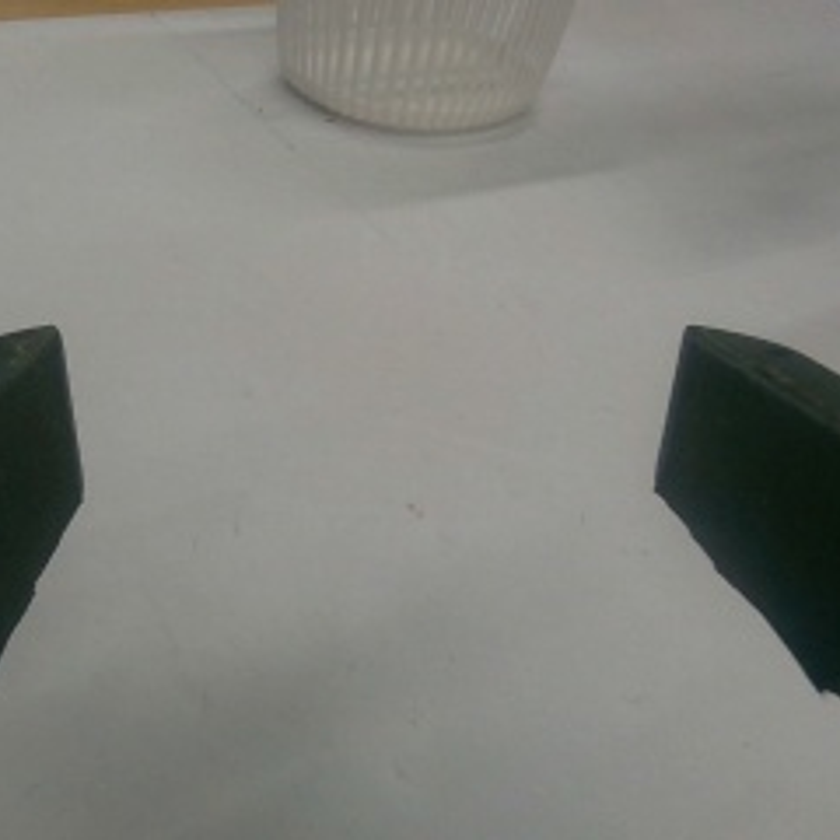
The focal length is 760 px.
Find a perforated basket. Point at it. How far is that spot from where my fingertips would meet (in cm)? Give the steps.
Where the fingertips would meet: at (366, 387), depth ≈ 10.8 cm
Perforated basket: at (421, 64), depth ≈ 29.9 cm
Ahead = object depth - fingertip depth = 29.9 - 10.8 = 19.1 cm
Right of the fingertips ≈ 3.0 cm
Down from the fingertips ≈ -13.6 cm
Distance = √(ahead² + right² + down²) = √(19.1² + 3.0² + (-13.6)²) = 23.6 cm
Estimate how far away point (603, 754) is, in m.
0.147
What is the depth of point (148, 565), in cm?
16.2
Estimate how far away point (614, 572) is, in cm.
17.7
